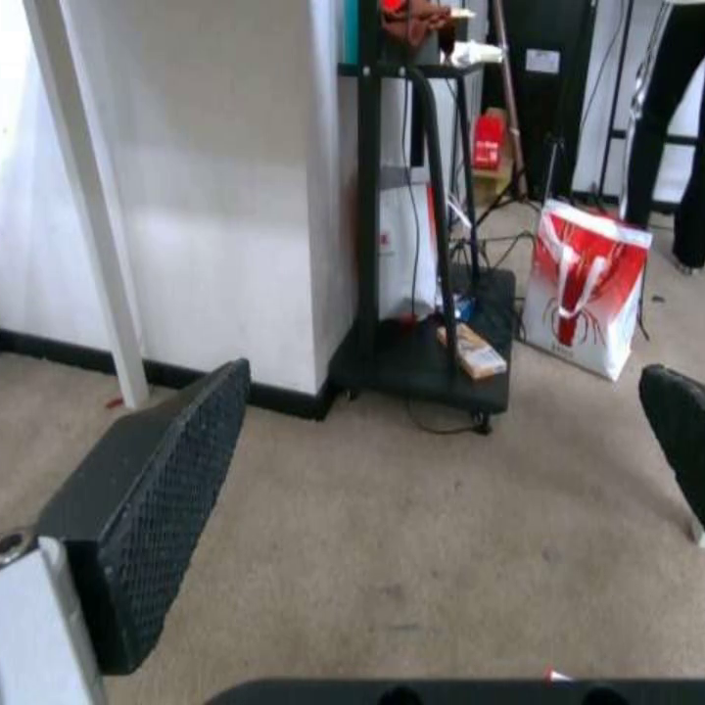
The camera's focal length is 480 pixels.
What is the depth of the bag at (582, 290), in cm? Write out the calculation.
True size ≈ 28.0 cm
Edges: (530, 280), (638, 301)
Size in the image = √((638 - 530)² + (301 - 280)²) = 110 px
Depth = focal length · true size / size in the image = 480 · 28.0 / 110 = 122.2 cm
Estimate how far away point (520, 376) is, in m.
1.274
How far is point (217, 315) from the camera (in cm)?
105.8
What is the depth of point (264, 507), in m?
0.889
